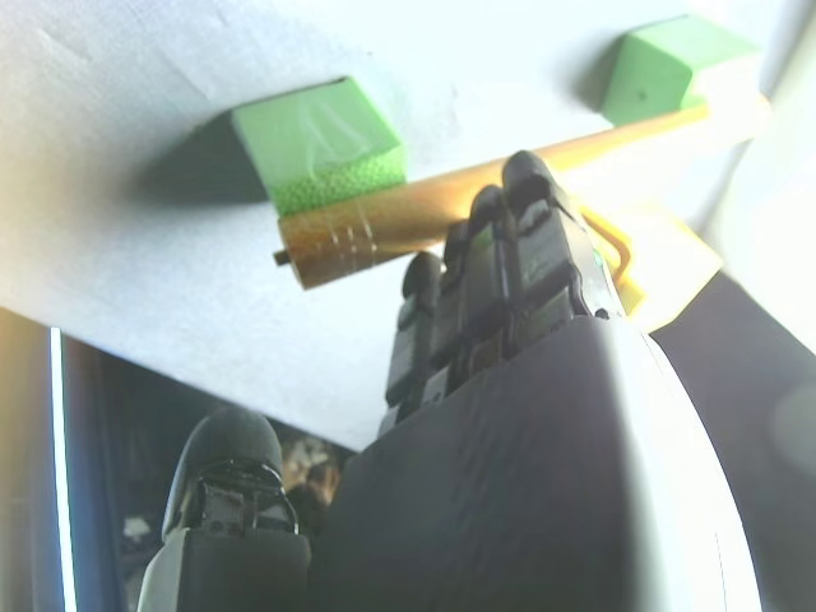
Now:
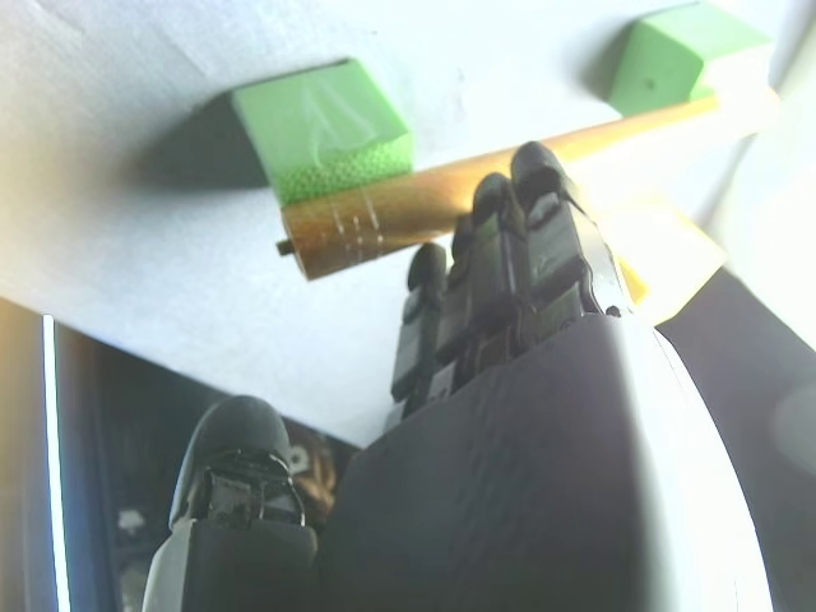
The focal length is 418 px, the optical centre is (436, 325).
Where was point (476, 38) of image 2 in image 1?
[468, 55]
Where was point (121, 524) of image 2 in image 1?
[127, 532]
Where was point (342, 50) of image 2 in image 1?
[338, 70]
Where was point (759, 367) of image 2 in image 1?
[759, 370]
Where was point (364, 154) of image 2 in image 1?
[357, 167]
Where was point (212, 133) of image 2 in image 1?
[213, 151]
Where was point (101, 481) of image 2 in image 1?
[107, 489]
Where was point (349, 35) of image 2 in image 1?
[345, 55]
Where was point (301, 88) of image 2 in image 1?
[299, 108]
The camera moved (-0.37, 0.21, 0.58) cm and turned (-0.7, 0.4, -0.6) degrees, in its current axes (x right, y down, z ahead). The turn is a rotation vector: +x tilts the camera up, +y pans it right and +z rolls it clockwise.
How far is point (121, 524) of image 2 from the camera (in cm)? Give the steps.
Same point in image 1: (127, 532)
Lens distortion: small
Without the rotation = (127, 532) rotated by (0.7, -0.4, 0.6) degrees = (122, 523)
Shift in x = 122 - 121 = 1 px, too small to triangulate
Estimated depth: about 44.2 cm
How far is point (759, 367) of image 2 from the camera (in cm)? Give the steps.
Same point in image 1: (759, 370)
Lens distortion: small
Without the rotation = (759, 370) rotated by (0.7, -0.4, 0.6) degrees = (753, 368)
Shift in x = 753 - 759 = -6 px, too small to triangulate
Estimated depth: about 63.4 cm
